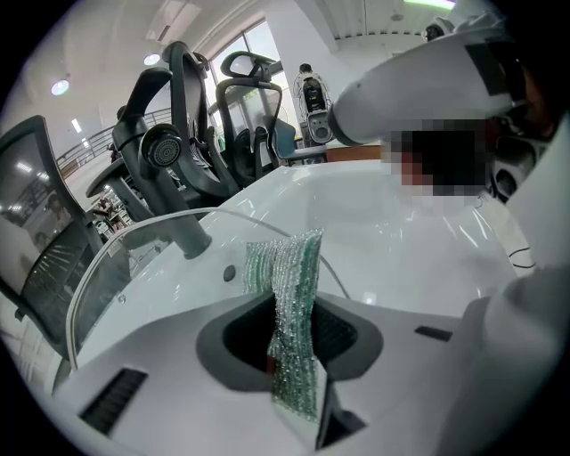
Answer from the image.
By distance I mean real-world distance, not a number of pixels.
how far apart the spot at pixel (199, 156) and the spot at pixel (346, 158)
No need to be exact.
approx. 84 cm
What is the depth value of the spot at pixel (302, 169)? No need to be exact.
approx. 34 cm
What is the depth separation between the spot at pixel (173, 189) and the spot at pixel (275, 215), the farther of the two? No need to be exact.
approx. 10 cm
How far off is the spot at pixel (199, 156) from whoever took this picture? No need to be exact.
approx. 48 cm
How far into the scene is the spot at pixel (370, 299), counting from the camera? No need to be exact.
approx. 16 cm
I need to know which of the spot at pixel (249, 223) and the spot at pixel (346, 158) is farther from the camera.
the spot at pixel (346, 158)
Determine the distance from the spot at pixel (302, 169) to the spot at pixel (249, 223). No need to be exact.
approx. 24 cm
